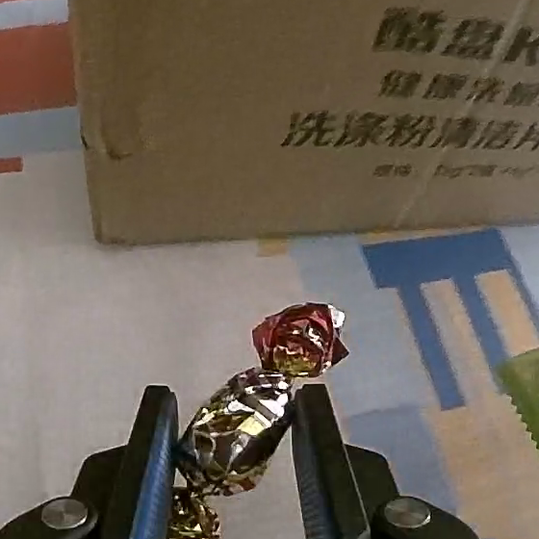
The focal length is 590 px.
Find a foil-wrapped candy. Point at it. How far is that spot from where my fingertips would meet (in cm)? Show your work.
Where the fingertips would meet: at (232, 406), depth ≈ 13.1 cm
Foil-wrapped candy: at (232, 434), depth ≈ 10.6 cm
Ahead = object depth - fingertip depth = 10.6 - 13.1 = -2.5 cm
Right of the fingertips ≈ 0.0 cm
Down from the fingertips ≈ -0.1 cm
Straight-line distance = √(ahead² + right² + down²) = √((-2.5)² + 0.0² + (-0.1)²) = 2.5 cm
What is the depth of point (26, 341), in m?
0.168
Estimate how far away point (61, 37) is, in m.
0.248
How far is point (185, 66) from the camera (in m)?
0.127
